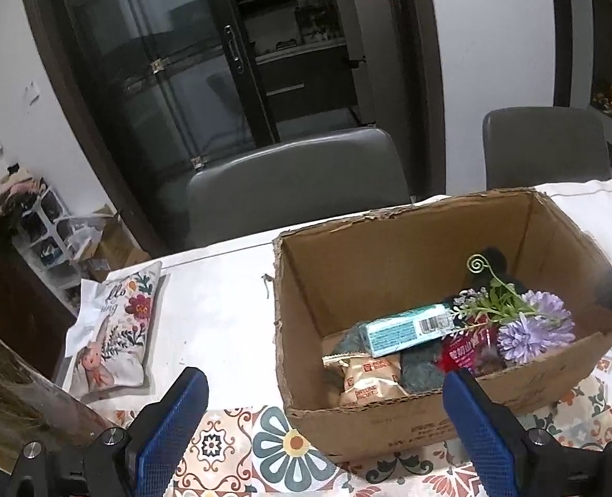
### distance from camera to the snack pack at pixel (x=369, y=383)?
It's about 22.4 cm away.

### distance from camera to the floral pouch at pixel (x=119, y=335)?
It's about 36.4 cm away.

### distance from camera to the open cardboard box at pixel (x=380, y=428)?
It's about 16.5 cm away.

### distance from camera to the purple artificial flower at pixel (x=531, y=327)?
It's about 17.3 cm away.

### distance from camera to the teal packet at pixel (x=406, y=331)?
It's about 23.4 cm away.

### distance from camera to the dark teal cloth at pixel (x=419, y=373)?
It's about 24.1 cm away.

